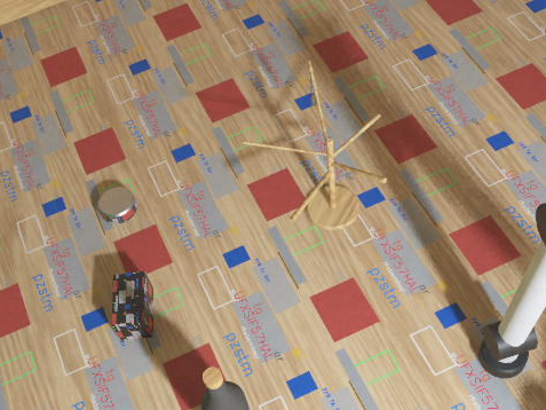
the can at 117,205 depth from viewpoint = 1.7 m.
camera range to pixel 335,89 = 1.9 m.
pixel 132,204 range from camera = 1.7 m.
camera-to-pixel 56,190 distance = 1.8 m.
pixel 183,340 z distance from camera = 1.5 m.
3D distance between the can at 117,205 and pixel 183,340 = 0.4 m.
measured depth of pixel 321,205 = 1.7 m.
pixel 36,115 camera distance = 1.9 m.
